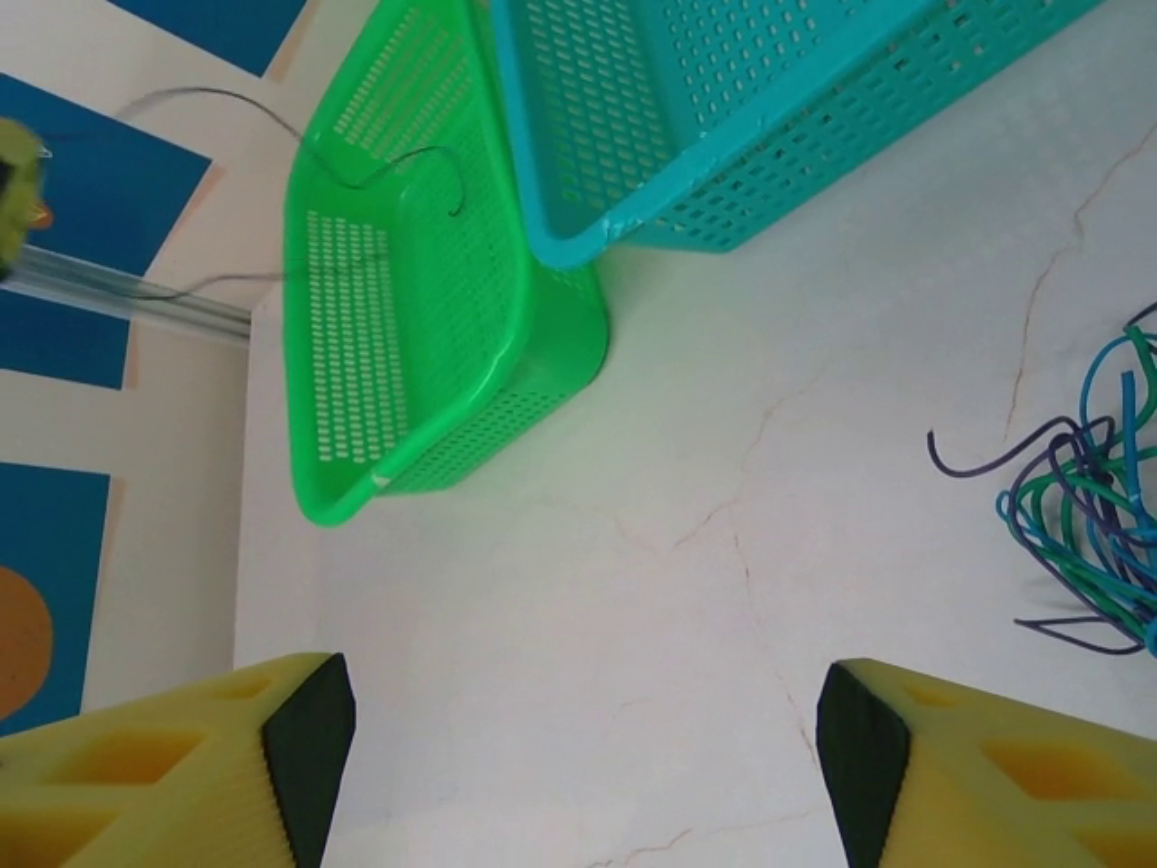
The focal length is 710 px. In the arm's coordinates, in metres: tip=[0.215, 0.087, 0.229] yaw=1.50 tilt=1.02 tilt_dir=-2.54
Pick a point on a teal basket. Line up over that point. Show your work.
Teal basket: pixel (677, 122)
Going straight down, the gripper lands at: (1042, 651)
Offset right in the image ≈ -0.140 m
Offset up in the image ≈ 0.288 m
Image right, in the arm's axes = (cos(yaw), sin(yaw)) = (cos(1.50), sin(1.50)) = (0.071, 0.997)
Image up, in the arm's axes = (-sin(yaw), cos(yaw)) = (-0.997, 0.071)
Move = offset right × image right + offset up × image up = -0.140 × (0.071, 0.997) + 0.288 × (-0.997, 0.071) = (-0.297, -0.119) m
New position = tip + move = (0.215, 0.087) + (-0.297, -0.119) = (-0.082, -0.032) m
Distance to move = √((-0.297)² + (-0.119)²) = 0.320 m
Already lined up (within 0.02 m)? 0.320 ≥ 0.02, so no
